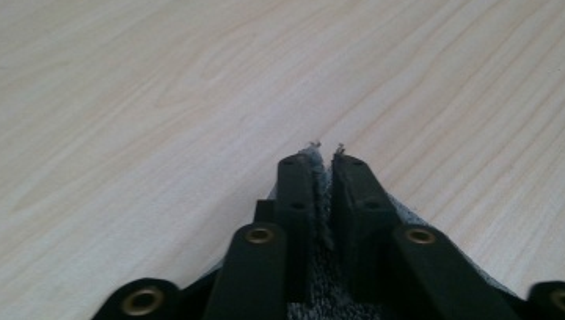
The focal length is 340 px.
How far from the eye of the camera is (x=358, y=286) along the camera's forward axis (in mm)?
76

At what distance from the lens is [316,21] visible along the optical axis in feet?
0.599

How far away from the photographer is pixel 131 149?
156mm

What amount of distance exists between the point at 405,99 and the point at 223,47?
95 mm

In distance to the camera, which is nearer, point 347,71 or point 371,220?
point 371,220

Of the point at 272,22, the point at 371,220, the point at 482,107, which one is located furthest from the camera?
the point at 272,22

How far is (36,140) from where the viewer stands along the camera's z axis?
0.159 meters

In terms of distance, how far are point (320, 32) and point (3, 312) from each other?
185 mm

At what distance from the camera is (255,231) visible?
0.072m

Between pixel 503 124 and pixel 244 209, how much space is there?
12.6 cm

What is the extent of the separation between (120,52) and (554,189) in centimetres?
21.6

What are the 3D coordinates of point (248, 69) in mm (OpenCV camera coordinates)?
(-17, -45, 171)

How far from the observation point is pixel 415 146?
0.154 metres

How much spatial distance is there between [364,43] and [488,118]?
0.071 metres

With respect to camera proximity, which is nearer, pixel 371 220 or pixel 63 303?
pixel 371 220

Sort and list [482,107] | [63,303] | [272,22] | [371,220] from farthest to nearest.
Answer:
[272,22] → [482,107] → [63,303] → [371,220]

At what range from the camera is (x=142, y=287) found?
0.205ft

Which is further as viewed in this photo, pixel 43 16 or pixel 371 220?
pixel 43 16

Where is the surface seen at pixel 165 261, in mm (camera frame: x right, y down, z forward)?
(-47, 41, 137)

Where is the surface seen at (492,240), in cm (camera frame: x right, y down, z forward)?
(8.7, 3.3, 13.7)

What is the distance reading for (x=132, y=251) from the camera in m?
0.139

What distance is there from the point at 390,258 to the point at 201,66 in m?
0.137

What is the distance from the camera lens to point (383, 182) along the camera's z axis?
0.484 ft
